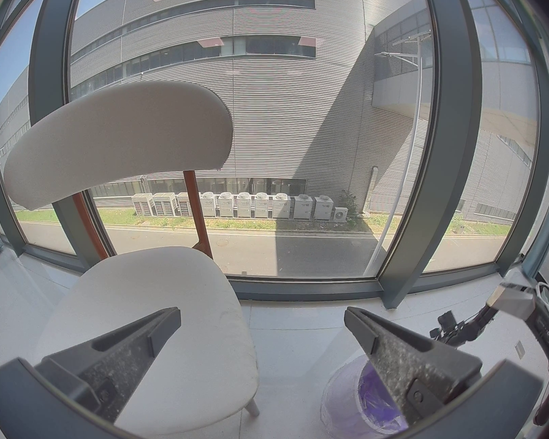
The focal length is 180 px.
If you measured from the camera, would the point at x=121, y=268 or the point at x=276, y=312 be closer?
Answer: The point at x=121, y=268.
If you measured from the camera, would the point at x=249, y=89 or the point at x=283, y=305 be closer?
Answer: The point at x=249, y=89.
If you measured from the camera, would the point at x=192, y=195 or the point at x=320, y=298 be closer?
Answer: The point at x=192, y=195.
